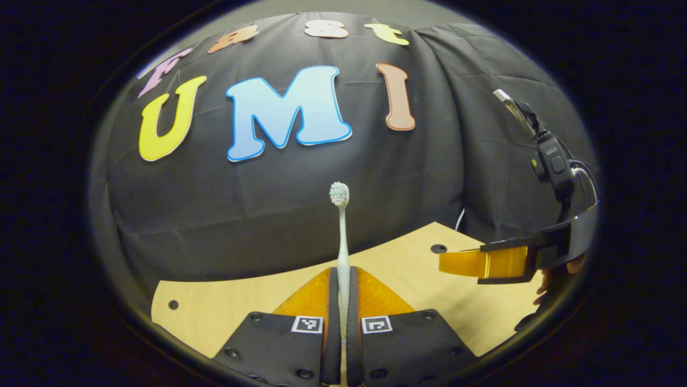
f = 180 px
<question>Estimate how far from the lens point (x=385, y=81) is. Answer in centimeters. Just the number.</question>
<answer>51.8</answer>
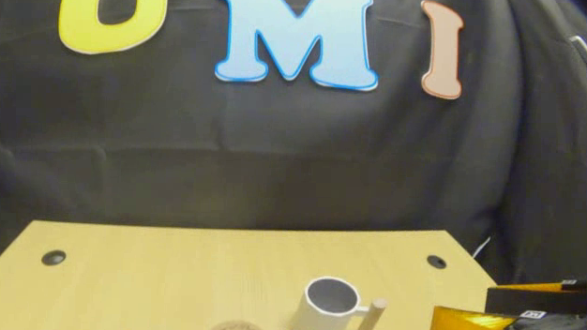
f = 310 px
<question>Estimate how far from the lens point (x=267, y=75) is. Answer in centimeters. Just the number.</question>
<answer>57.7</answer>
